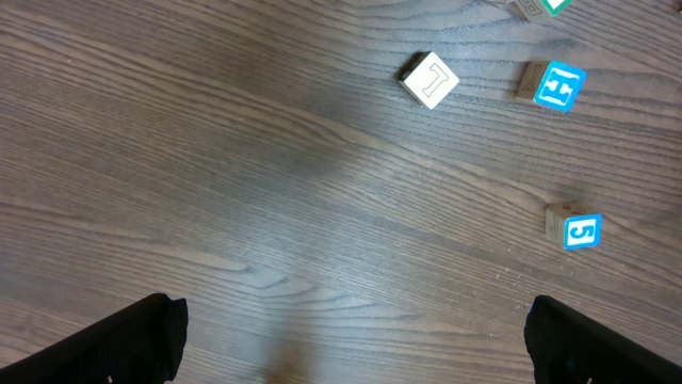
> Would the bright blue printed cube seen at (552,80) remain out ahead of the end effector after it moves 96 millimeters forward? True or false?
True
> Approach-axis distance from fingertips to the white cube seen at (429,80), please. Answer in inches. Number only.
7.6
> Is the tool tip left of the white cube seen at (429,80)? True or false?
True
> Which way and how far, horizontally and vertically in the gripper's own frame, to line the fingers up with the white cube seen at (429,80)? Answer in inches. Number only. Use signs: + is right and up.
2.5, 1.4
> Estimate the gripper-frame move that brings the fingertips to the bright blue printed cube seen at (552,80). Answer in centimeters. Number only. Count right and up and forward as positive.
15.4, 3.5, 19.2
